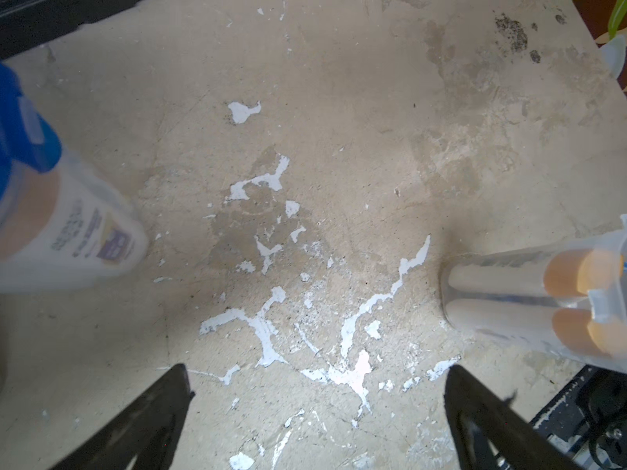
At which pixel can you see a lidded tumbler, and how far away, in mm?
(36,219), 103 mm

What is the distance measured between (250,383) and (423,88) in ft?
1.095

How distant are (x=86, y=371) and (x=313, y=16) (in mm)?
365

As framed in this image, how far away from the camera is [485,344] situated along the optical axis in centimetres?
26.4

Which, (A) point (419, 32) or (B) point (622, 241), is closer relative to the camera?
(B) point (622, 241)

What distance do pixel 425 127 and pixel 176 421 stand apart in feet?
1.039

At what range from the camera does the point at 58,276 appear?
13.5cm

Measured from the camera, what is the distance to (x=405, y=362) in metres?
0.243

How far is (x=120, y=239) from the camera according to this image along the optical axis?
166 mm

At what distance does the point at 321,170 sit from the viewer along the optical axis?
0.256 metres

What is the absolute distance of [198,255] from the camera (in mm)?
219

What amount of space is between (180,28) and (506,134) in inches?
14.81

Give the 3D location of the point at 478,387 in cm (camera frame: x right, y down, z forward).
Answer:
(5.0, 4.4, 8.0)

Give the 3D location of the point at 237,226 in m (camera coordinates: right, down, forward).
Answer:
(-0.066, -0.007, 0.230)

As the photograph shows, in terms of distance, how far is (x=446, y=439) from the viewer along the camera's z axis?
9.44 inches

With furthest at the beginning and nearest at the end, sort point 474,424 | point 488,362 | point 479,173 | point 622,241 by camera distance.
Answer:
1. point 479,173
2. point 488,362
3. point 622,241
4. point 474,424

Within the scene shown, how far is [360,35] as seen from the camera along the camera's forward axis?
294mm

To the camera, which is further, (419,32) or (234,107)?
(419,32)
